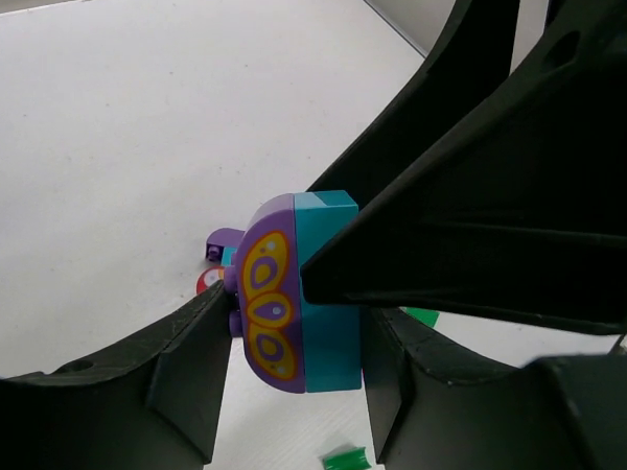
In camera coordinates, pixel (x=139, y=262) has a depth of 36.0cm.
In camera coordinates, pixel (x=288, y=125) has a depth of 48.8cm.
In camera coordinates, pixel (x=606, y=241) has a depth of 9.0cm.
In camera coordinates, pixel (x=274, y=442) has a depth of 31.8cm.
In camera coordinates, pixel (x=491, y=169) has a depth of 9.0cm.
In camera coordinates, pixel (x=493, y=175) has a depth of 9.0cm.
